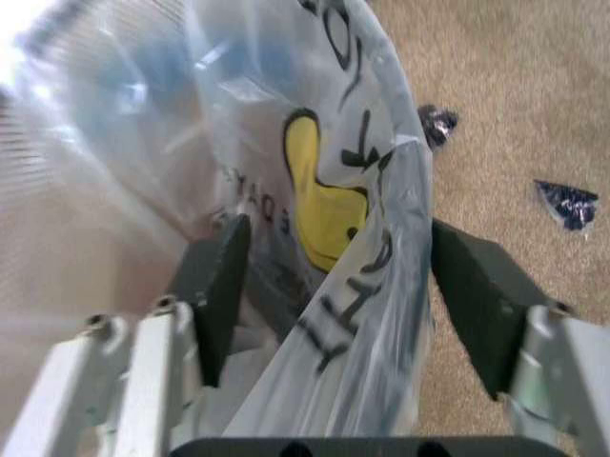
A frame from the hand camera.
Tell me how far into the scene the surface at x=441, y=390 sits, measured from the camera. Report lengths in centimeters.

about 31.8 centimetres

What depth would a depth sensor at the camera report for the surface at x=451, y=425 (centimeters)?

about 31.0 centimetres

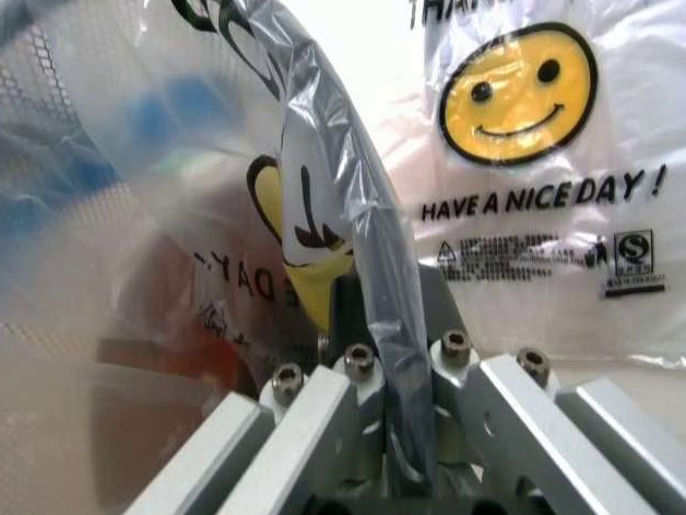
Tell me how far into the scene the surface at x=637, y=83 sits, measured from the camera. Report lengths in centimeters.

about 25.9 centimetres

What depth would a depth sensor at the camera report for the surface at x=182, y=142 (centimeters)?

about 16.3 centimetres

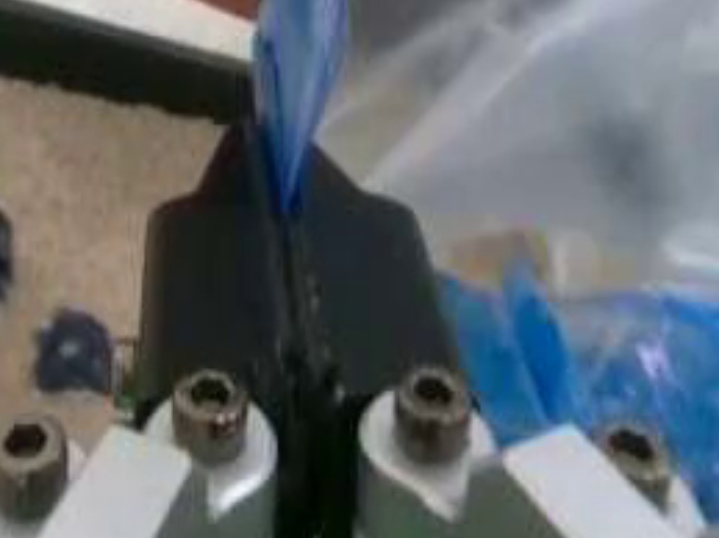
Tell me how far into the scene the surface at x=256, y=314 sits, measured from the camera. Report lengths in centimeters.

about 10.2 centimetres

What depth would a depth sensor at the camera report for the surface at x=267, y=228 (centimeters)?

about 11.4 centimetres

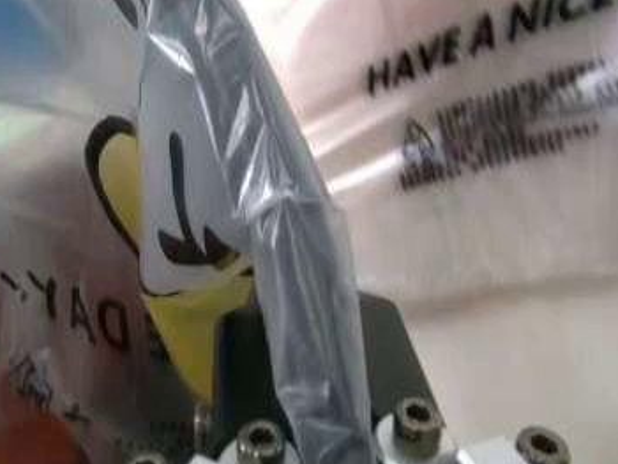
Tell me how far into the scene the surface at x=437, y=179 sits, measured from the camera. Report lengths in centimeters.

about 38.0 centimetres

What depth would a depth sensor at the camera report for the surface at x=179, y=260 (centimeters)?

about 12.0 centimetres

